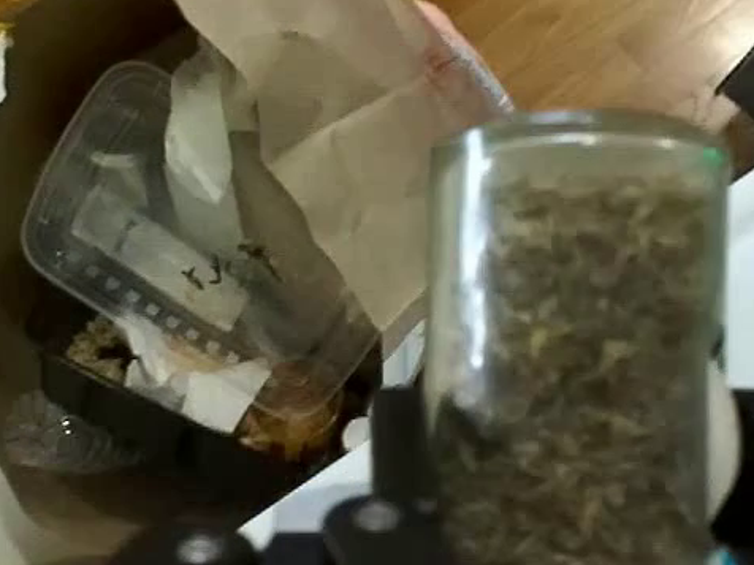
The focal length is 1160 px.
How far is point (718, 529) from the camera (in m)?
0.165
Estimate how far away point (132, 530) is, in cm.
75.5
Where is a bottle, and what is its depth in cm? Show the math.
Position in the image: (578, 367)
Edge pixels: (422, 401), (705, 410)
Apparent span = √((705 − 422)² + (410 − 401)²) = 283 px
Physical span ≈ 3.7 cm
Depth = focal length × physical span ÷ apparent span = 1160 × 3.7 ÷ 283 = 15.2 cm
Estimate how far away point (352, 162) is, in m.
0.673
